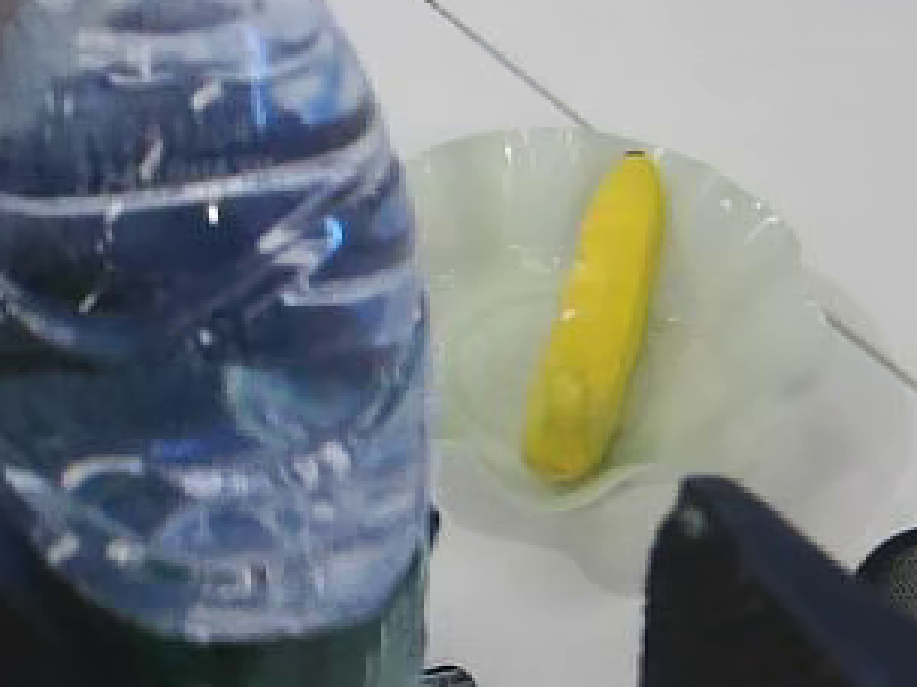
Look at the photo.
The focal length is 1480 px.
### Is it false that the yellow banana at (579, 388) is closer to the camera than the bottle at (183, 285)? Format: JSON
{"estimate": "yes"}

### By the rule that equal-sized things look smaller with distance, which of two equal-sized objects at these positions would seem smallest, the bottle at (183, 285) or the yellow banana at (579, 388)? Format: JSON
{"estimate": "the yellow banana"}

